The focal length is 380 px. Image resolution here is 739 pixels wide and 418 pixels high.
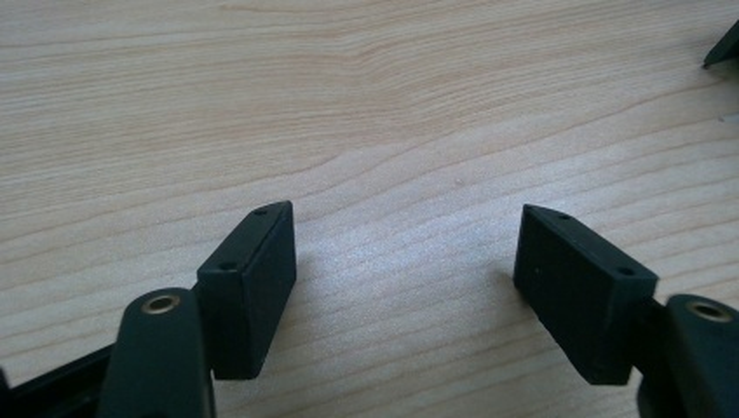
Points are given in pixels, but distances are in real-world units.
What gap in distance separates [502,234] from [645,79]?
0.10m

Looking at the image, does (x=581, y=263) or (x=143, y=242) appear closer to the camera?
(x=581, y=263)

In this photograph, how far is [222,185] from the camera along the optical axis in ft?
0.41

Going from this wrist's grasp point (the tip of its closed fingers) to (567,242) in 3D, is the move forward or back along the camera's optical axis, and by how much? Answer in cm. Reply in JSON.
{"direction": "back", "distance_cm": 3.9}

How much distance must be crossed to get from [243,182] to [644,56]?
0.17 meters

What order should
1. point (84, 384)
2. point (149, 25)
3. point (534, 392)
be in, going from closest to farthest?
point (84, 384) < point (534, 392) < point (149, 25)

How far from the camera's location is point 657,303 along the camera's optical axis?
2.48 inches

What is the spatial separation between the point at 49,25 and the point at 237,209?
0.433 ft

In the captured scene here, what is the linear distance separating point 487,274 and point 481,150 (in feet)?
0.15

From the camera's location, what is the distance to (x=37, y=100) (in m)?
0.14

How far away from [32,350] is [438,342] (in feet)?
0.35

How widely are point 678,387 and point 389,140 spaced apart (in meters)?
0.10

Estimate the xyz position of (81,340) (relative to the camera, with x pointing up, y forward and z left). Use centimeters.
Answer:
(-3.5, 10.0, 7.7)

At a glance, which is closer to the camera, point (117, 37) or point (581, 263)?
point (581, 263)

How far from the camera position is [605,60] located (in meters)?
0.15

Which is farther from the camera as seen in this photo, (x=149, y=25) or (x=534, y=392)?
(x=149, y=25)

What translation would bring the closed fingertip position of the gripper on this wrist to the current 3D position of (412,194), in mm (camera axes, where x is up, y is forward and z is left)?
(12, 10, -4)

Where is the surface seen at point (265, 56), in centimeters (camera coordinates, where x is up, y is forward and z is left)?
(6.3, 15.4, 4.3)

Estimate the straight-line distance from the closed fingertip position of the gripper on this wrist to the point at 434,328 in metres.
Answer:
0.03

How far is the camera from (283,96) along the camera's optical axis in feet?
0.47

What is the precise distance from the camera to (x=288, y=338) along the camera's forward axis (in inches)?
3.99

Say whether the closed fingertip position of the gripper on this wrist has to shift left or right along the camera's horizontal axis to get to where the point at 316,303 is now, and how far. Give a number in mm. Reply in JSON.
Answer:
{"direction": "left", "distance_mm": 24}

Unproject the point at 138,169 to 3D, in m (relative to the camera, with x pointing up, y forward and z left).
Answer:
(0.013, 0.127, 0.078)

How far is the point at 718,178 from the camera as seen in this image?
0.13m

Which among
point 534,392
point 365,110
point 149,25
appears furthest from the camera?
point 149,25

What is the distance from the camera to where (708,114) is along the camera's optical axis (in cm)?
14.2

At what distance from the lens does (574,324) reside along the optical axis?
2.86 inches
